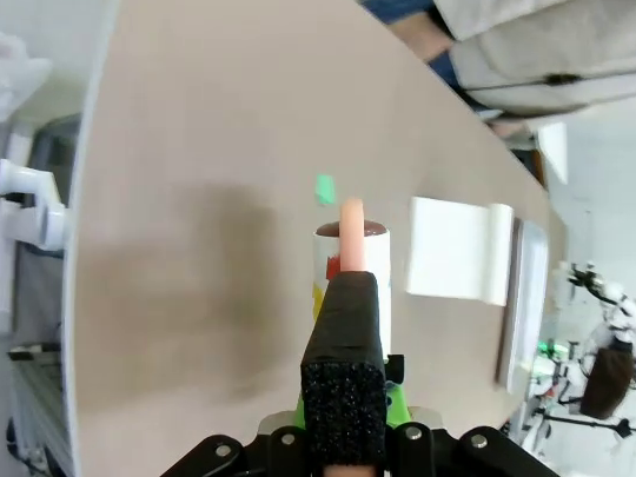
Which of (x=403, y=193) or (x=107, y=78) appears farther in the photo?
(x=403, y=193)

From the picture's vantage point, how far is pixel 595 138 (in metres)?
3.14

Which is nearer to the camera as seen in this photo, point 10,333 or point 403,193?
point 403,193

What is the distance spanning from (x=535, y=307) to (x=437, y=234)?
727 mm

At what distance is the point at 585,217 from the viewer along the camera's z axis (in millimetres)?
3192

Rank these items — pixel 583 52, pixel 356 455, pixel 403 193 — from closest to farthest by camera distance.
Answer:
1. pixel 356 455
2. pixel 403 193
3. pixel 583 52

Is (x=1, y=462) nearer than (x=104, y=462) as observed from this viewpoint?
No

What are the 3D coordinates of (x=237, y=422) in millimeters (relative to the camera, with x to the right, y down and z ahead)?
(-55, 125, 270)

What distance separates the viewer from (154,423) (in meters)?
0.22

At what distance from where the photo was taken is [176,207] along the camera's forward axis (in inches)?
9.13

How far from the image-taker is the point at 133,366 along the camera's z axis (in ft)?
0.69

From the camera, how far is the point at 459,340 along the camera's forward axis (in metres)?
0.59

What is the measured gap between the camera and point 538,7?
1.659 ft

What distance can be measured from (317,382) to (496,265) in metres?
0.39

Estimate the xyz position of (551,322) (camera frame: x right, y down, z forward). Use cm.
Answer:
(146.8, 51.8, 237.5)

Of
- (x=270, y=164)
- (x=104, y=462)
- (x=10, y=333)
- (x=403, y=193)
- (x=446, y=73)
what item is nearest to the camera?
(x=104, y=462)

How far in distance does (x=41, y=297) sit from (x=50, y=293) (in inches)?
1.01

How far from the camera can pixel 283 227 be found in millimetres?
299

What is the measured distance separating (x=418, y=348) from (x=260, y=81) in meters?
0.35

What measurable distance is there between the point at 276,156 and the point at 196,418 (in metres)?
0.18

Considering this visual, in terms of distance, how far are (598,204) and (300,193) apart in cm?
371.0

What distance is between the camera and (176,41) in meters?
0.22

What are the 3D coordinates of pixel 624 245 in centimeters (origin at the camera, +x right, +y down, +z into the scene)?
(256.1, 4.4, 292.9)
